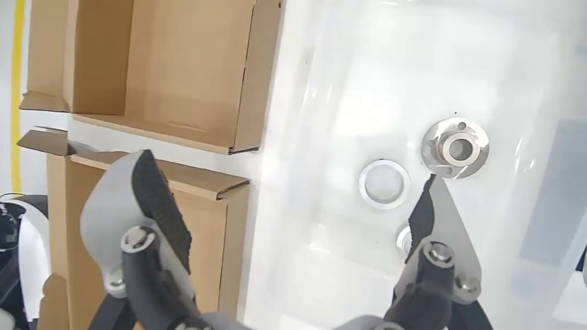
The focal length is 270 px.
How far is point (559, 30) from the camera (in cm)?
21.3
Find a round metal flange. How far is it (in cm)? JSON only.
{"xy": [454, 147], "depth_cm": 23.2}
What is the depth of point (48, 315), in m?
0.434
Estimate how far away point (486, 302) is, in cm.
25.5
